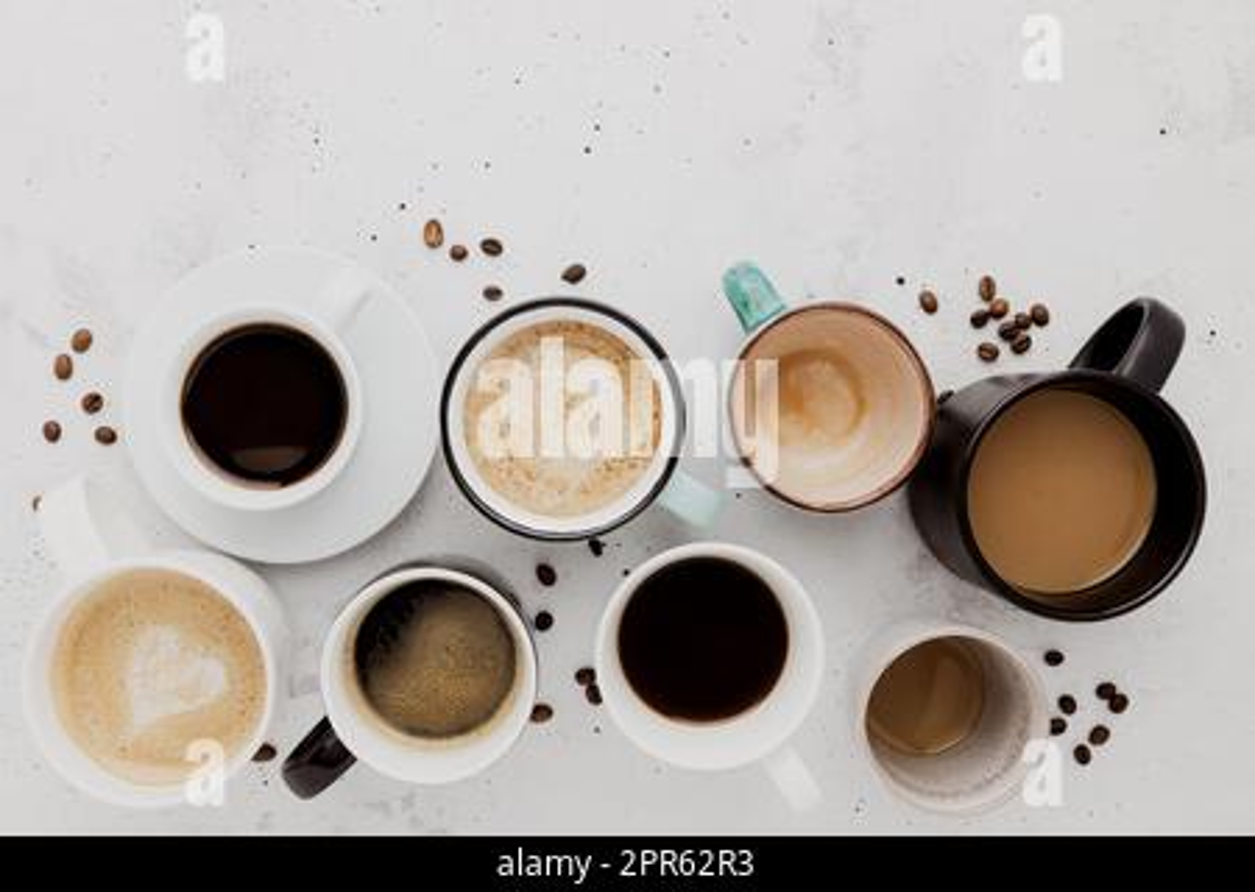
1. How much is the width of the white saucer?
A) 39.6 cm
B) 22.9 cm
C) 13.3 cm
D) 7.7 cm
C
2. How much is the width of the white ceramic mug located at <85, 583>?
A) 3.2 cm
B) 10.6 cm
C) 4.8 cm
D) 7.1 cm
B
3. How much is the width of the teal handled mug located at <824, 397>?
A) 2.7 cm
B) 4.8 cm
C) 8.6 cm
C
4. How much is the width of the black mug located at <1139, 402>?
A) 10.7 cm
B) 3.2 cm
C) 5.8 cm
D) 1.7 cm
A
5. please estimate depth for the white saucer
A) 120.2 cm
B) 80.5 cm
B
